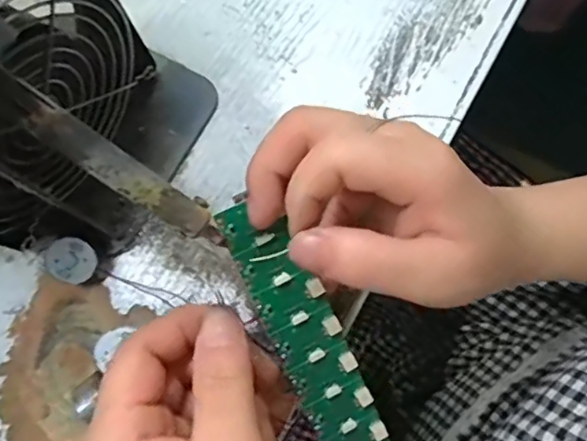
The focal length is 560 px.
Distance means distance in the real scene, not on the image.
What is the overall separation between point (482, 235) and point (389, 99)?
0.11 m

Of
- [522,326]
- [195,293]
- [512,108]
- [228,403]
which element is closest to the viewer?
[228,403]

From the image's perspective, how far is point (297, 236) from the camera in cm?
21.6

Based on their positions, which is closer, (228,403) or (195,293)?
(228,403)

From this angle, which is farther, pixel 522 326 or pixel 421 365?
pixel 421 365

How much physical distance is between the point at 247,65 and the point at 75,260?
0.14 metres

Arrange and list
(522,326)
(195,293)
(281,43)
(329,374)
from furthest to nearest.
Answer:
(522,326) > (281,43) > (195,293) > (329,374)

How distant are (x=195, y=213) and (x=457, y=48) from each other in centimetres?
18.9

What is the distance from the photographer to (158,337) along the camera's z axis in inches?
8.11

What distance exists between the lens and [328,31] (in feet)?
1.03

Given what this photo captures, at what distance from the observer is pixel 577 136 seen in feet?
3.25

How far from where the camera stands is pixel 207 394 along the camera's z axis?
0.20 meters

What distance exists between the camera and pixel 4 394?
0.28m

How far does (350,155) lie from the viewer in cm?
19.8

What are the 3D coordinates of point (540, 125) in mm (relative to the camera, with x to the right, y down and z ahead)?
(457, -175, 1003)

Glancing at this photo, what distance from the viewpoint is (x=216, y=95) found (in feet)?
1.00

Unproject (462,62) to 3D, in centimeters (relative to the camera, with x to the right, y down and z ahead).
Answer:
(9.4, -8.8, 30.3)

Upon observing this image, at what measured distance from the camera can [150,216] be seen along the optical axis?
0.954ft

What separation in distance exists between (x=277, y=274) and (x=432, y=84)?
0.14 m

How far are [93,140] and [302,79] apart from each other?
15.4 cm

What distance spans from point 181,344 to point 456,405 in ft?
0.84

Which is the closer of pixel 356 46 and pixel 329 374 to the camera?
pixel 329 374

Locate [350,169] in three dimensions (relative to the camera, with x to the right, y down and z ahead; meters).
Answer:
(0.021, -0.019, 0.199)
